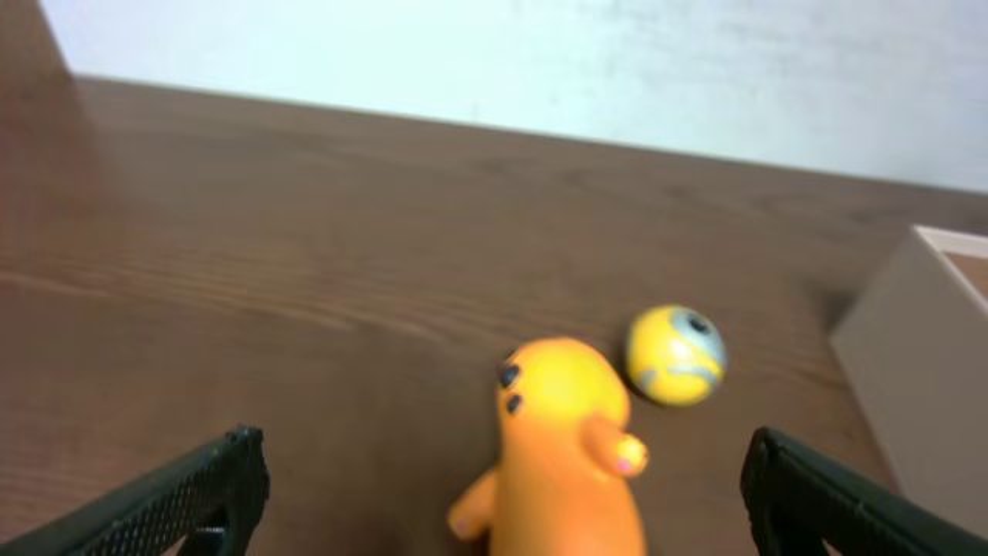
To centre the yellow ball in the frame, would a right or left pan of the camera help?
right

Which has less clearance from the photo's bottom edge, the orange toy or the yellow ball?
the orange toy

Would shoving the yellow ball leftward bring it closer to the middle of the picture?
yes

